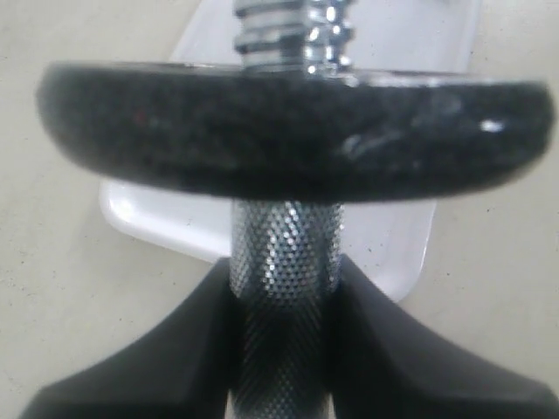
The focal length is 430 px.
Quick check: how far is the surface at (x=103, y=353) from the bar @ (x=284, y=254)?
Looks like 7.7 in.
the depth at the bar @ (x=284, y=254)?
Close to 3.5 in.
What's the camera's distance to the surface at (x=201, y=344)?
About 2.8 in from the camera.
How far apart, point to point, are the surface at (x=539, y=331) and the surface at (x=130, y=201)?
~9.5 in
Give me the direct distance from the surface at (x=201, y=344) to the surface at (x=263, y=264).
My estimate is 1.0 in.
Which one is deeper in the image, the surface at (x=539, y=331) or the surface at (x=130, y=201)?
The surface at (x=130, y=201), I'd say.
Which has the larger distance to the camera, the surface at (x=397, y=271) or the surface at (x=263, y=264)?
The surface at (x=397, y=271), it's more distant.
